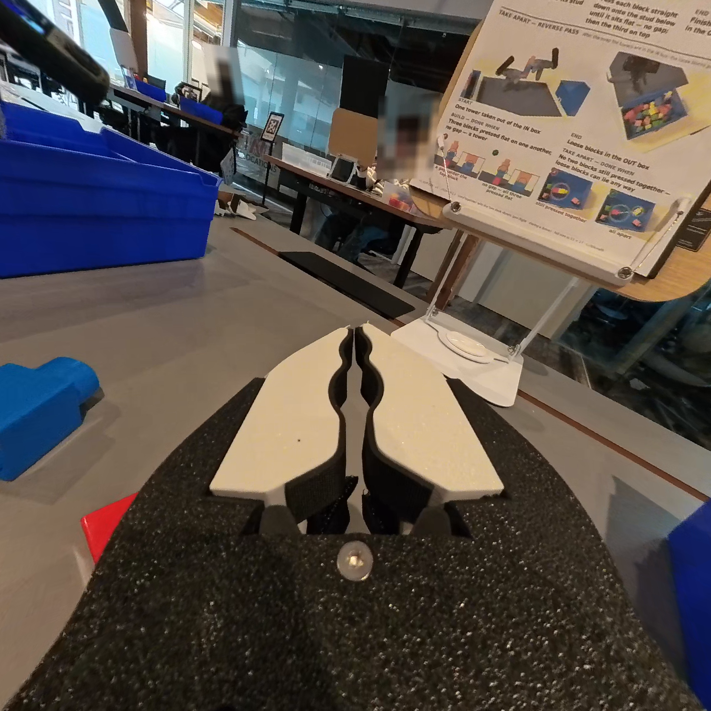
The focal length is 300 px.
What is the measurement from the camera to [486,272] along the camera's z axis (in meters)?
3.458

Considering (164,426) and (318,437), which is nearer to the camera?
(318,437)

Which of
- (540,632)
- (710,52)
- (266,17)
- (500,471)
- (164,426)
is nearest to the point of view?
(540,632)

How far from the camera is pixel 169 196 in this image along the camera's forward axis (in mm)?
318

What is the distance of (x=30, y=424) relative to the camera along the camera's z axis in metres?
0.134

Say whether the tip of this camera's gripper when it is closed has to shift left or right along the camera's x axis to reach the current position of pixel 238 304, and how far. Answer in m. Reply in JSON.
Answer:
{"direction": "left", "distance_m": 0.131}

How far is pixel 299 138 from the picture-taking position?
14.487 feet

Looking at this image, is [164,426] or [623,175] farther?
[623,175]

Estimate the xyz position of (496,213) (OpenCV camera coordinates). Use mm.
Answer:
(166, -167, 351)

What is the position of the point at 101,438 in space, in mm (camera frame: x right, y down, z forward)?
(-138, 45, 162)

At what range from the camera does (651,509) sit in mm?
268

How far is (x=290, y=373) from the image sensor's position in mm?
96

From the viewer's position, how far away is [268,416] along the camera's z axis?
8.0 centimetres

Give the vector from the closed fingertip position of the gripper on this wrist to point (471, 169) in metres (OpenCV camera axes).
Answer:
(0.138, -0.210, 0.213)

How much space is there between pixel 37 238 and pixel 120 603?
331 millimetres

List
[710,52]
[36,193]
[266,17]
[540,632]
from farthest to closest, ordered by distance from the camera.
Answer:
[266,17]
[710,52]
[36,193]
[540,632]

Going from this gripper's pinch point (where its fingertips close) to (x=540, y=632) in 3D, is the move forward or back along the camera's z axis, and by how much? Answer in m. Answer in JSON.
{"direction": "back", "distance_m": 0.101}

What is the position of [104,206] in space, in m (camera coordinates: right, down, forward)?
(-0.230, -0.137, 0.274)

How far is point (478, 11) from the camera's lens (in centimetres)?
286.6

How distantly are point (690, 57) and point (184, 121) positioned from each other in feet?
12.551

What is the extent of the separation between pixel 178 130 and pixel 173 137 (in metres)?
0.095

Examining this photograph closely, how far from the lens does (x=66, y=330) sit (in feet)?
0.718

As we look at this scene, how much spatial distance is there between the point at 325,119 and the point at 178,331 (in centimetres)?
507.4

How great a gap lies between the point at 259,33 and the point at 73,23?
2366 mm

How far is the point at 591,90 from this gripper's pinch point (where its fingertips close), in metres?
0.406

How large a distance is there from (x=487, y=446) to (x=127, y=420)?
196 mm

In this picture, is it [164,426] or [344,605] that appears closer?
[344,605]
